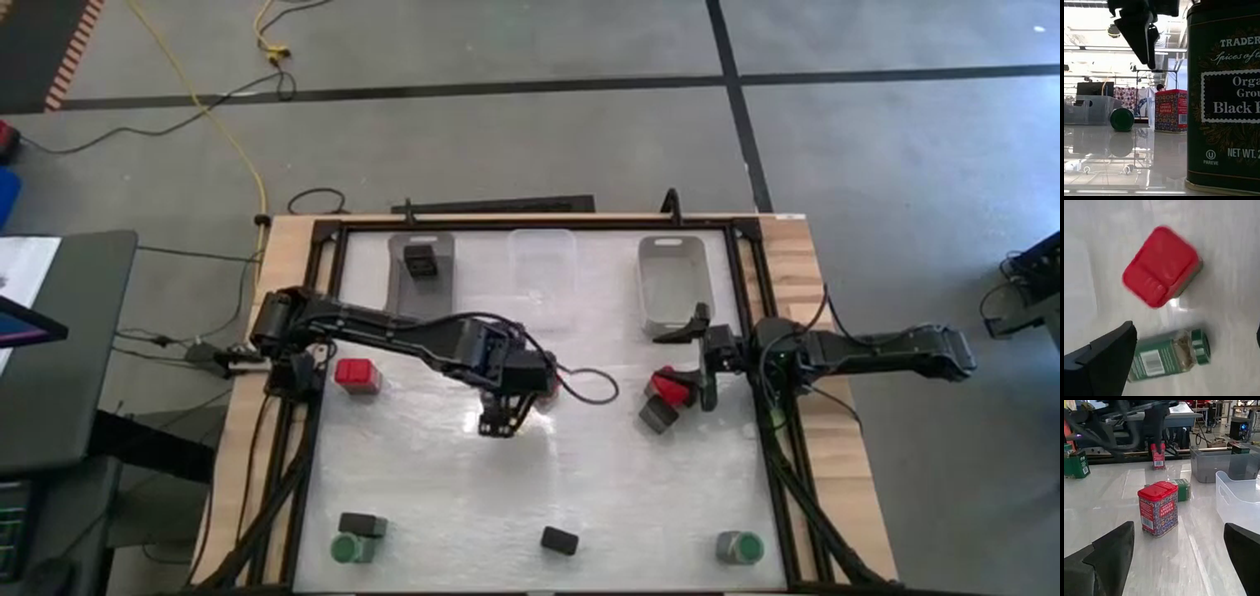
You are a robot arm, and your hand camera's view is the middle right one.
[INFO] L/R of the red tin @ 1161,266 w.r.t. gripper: left
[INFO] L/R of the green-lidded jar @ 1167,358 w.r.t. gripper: left
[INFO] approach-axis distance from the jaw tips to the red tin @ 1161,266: 5.7 cm
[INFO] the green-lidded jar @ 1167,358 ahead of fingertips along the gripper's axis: 6.7 cm
